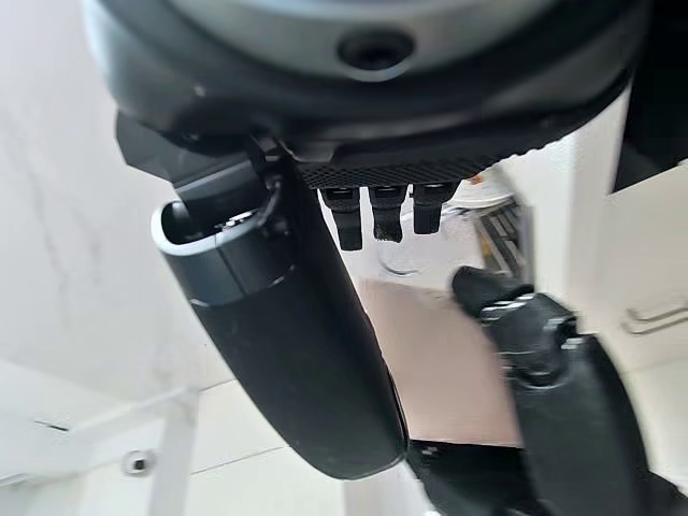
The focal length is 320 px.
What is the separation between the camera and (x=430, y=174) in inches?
2.98

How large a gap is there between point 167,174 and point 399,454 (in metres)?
0.103

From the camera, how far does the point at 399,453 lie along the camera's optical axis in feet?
0.341

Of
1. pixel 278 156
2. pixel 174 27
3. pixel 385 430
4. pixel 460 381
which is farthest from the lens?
pixel 460 381

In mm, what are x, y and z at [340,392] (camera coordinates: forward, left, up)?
(84, 1, -33)

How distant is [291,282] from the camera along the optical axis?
0.072 m

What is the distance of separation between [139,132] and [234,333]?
0.044 metres

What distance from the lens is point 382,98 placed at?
0.057m

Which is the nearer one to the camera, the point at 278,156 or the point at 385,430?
the point at 278,156

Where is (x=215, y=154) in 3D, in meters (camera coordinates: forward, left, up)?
(0.063, 0.025, 0.022)

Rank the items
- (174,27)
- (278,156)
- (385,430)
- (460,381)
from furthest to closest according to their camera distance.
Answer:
(460,381)
(385,430)
(278,156)
(174,27)

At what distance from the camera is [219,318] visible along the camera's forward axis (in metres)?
0.072

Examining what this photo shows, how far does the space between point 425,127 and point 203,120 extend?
41mm

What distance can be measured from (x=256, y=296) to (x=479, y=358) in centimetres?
13.7

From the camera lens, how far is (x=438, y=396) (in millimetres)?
167

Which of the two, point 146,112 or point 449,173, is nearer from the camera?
point 146,112

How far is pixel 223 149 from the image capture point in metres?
0.063

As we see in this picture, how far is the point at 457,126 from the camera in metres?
0.061

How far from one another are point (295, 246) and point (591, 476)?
144 mm

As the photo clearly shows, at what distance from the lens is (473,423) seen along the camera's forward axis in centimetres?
15.2

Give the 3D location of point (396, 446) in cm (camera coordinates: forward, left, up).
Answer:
(10.2, -1.7, -5.6)

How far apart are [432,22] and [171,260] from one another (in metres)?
0.066

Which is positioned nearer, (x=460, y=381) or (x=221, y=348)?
(x=221, y=348)
